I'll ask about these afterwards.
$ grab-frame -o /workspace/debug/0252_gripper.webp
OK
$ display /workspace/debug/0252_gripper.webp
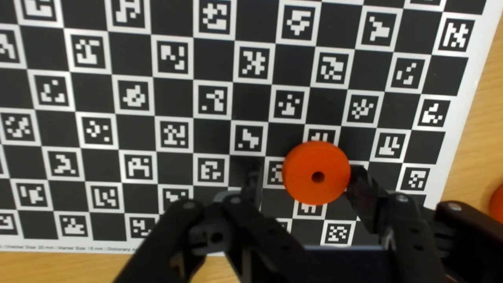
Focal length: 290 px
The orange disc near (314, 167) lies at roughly 15.4 cm from the camera.
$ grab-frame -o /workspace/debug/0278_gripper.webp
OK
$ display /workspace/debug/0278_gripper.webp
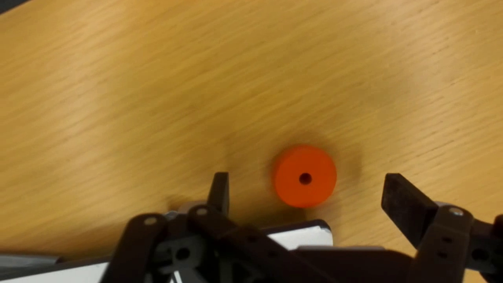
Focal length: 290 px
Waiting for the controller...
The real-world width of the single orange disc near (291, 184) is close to 3.8 cm.
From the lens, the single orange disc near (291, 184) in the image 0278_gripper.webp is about 16.5 cm away.
